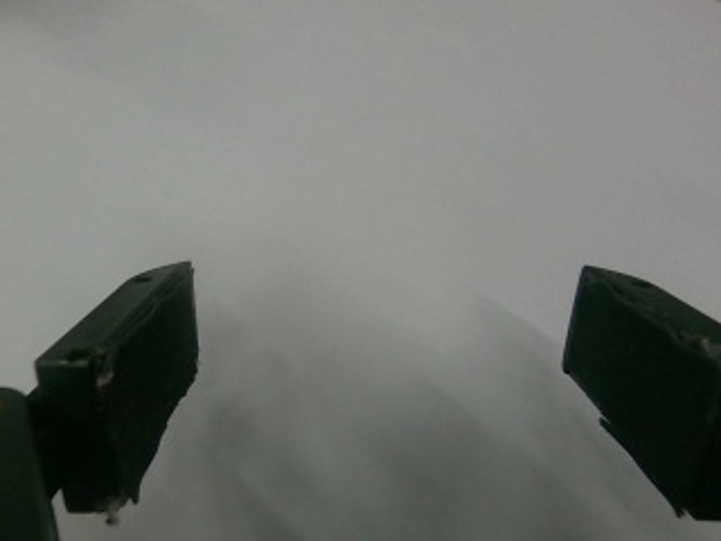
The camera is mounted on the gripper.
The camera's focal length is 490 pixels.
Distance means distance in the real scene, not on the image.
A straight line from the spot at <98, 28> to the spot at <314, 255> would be 15 centimetres long.
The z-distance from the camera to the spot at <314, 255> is 15 centimetres.
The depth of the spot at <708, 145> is 22 centimetres.
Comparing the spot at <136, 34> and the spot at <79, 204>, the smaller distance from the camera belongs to the spot at <79, 204>.
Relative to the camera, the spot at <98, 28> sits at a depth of 20 centimetres.
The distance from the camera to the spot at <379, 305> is 14 centimetres.
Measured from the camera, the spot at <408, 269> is 15 centimetres away.
